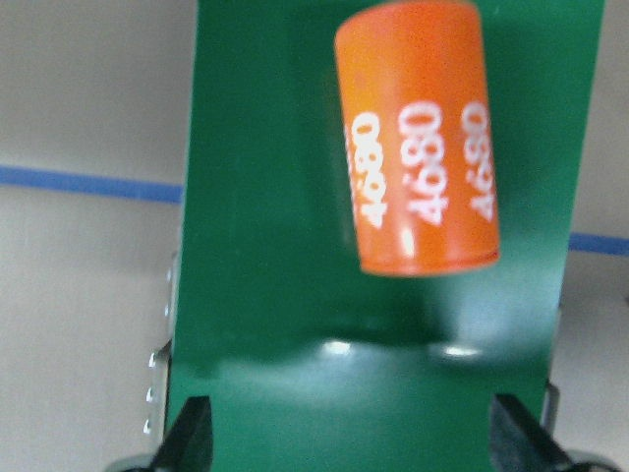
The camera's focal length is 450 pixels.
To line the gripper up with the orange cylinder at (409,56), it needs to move 0.6 inches right.
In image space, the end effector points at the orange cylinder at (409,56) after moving up.
